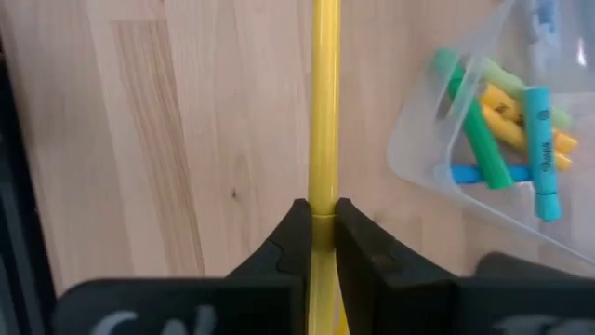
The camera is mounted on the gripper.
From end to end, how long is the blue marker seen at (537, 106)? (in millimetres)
Approximately 122mm.
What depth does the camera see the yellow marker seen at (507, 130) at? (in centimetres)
Approximately 27.6cm.
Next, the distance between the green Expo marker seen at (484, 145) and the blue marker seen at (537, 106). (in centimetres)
Approximately 6.0cm.
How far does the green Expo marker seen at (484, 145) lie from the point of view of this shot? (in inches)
Approximately 10.1in.
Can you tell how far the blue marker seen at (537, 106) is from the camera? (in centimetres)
Approximately 26.1cm.
